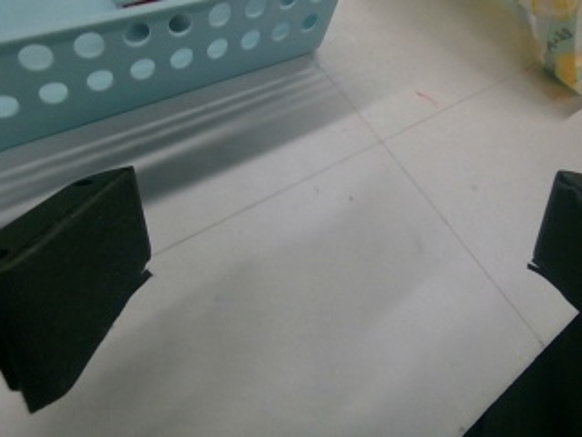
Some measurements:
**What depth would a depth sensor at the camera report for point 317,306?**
roughly 14 cm

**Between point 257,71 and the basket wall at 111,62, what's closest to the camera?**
the basket wall at 111,62

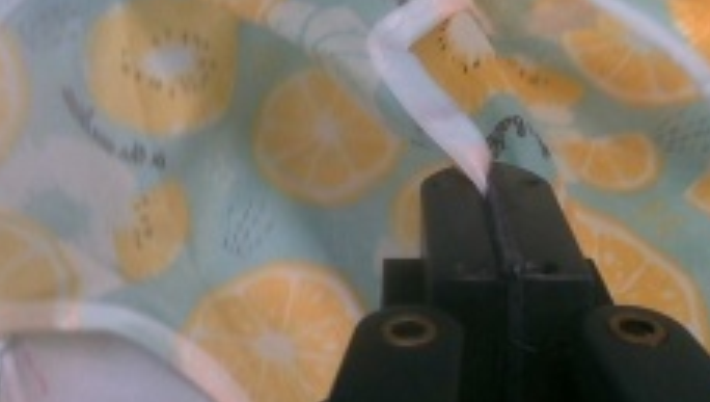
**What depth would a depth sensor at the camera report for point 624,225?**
roughly 18 cm

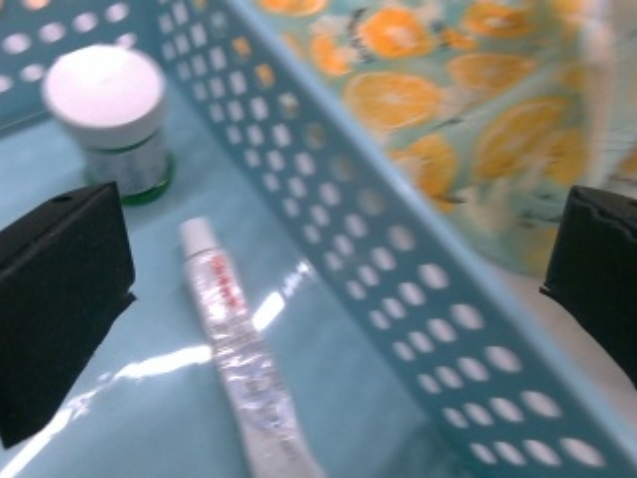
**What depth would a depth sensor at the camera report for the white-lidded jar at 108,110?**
roughly 15 cm

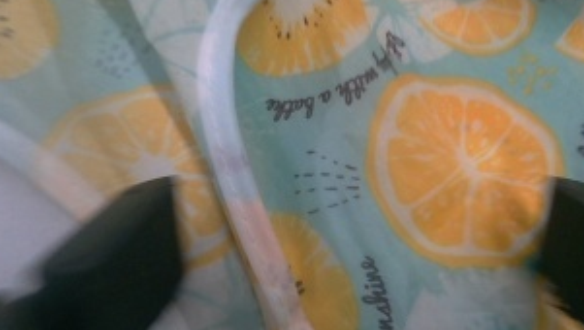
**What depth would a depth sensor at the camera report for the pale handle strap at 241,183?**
roughly 10 cm

